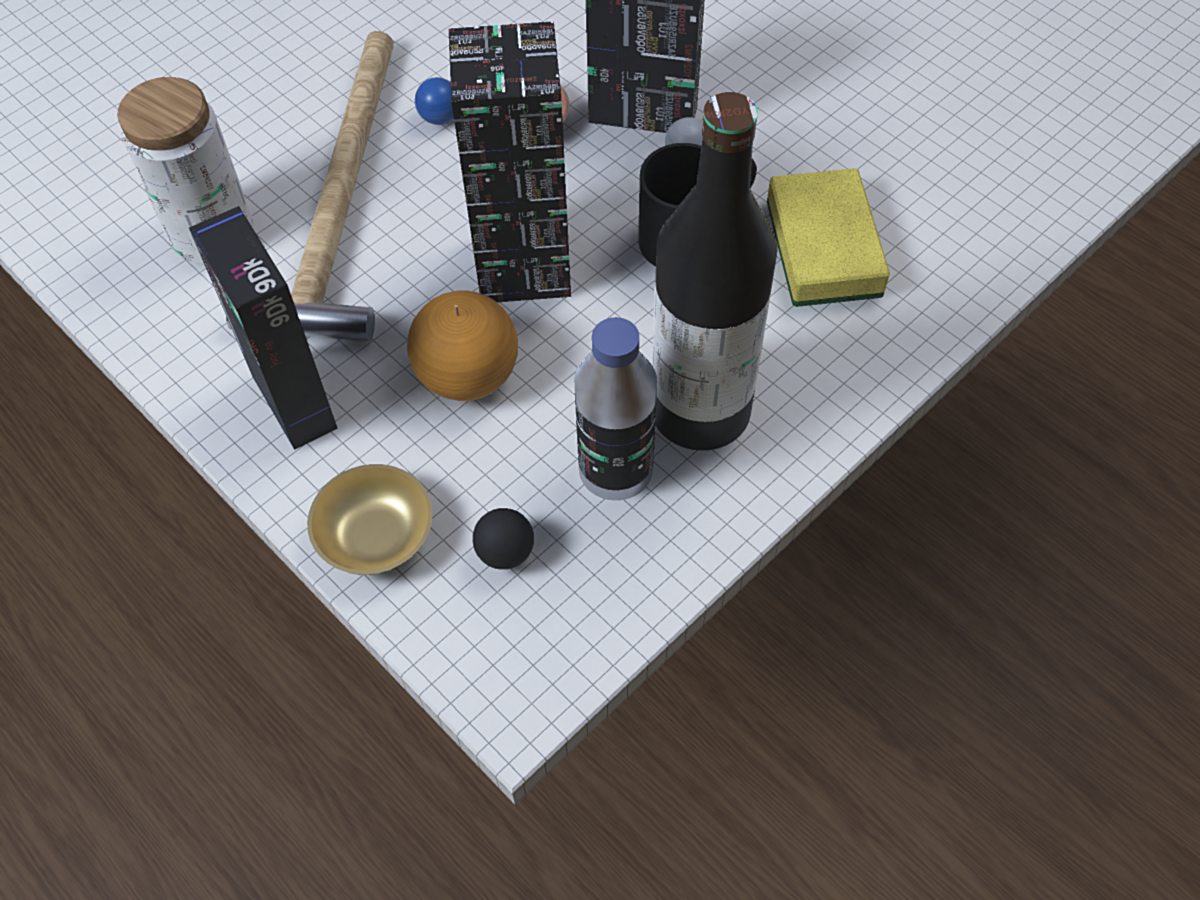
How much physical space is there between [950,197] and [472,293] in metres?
0.419

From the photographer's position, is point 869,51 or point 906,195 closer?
point 906,195

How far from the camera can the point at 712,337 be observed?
83.3 cm

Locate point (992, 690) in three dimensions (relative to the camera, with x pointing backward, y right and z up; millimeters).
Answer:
(-1615, 490, -300)

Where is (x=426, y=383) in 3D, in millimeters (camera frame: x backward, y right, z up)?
(-944, -127, 49)

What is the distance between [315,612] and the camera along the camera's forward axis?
66.16 inches

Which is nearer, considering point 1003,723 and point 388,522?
point 388,522

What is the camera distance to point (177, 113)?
3.082 ft

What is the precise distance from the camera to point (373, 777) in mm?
1567

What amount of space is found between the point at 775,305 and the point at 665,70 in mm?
217

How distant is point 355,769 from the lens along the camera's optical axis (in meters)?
1.572

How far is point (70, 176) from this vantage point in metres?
1.102

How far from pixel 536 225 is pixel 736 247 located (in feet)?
0.726

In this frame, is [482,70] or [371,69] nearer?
[482,70]

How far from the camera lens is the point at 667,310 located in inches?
32.82

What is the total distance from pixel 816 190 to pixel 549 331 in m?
0.246

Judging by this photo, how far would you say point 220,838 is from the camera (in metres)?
1.531
